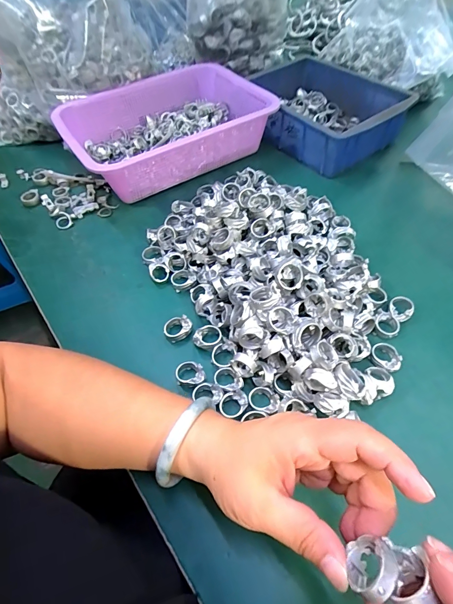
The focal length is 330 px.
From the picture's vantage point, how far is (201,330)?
344mm

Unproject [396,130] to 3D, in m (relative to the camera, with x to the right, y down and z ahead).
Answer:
(0.271, -0.273, 0.527)

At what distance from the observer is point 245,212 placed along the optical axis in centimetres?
41.0

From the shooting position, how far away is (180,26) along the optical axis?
0.770 m

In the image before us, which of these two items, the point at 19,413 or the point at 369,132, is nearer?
the point at 19,413

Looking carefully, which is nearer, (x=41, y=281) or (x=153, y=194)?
(x=41, y=281)

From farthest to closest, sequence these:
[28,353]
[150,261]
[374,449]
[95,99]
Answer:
[95,99]
[150,261]
[28,353]
[374,449]

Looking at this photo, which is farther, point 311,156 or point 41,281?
point 311,156

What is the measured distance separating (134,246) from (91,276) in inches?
2.61

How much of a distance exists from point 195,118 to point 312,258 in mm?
352

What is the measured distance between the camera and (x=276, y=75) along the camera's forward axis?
2.029 ft

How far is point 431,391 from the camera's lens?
0.308 metres

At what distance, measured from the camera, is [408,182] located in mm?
498

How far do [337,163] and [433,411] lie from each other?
1.190 ft

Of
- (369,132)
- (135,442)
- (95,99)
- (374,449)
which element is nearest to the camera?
(374,449)

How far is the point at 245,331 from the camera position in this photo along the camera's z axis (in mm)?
302

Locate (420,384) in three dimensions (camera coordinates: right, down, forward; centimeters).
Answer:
(18.2, 7.8, 31.2)

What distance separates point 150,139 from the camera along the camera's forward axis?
0.540 meters

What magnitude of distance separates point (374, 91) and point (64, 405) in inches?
24.88

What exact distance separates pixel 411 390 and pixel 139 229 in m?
0.372

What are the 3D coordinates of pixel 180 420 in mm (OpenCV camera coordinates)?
(-32, 83, 232)

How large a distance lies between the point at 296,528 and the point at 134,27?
0.751m

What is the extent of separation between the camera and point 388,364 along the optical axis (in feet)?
1.035
